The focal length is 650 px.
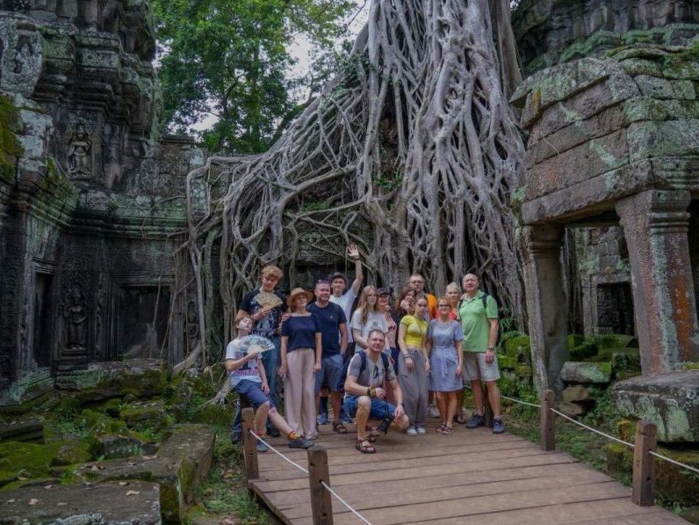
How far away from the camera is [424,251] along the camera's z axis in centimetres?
777

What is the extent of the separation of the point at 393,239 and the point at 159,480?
5114 millimetres

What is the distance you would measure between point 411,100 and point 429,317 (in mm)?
4592

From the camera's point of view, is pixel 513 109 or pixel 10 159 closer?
pixel 10 159

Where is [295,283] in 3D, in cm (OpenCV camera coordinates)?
(-69, 27, 828)

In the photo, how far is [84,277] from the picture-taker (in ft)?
24.2

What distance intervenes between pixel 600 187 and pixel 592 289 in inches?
161

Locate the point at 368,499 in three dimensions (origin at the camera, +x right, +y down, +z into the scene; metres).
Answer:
(0.10, 1.28, 3.51)

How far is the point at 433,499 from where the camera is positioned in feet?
11.4

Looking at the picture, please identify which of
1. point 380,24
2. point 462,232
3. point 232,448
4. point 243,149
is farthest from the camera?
point 243,149

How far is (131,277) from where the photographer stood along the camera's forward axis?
784 cm

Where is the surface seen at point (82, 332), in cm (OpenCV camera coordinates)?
(-295, 78, 726)

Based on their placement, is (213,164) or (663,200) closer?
(663,200)

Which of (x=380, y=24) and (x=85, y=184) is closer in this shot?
(x=85, y=184)

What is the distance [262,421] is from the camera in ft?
15.1

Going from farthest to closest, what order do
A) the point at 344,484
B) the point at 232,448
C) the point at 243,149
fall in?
1. the point at 243,149
2. the point at 232,448
3. the point at 344,484

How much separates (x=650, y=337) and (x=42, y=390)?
531cm

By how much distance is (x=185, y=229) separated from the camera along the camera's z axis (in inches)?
318

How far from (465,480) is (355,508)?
766 millimetres

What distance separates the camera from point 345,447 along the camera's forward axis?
4691mm

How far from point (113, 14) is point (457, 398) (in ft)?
22.9

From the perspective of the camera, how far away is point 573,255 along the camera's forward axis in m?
7.76

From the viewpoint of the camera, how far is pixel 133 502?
9.50 feet
